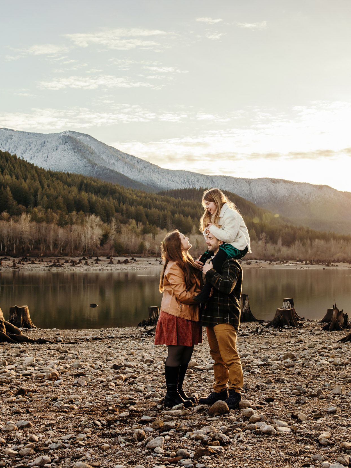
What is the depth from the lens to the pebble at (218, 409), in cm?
550.0
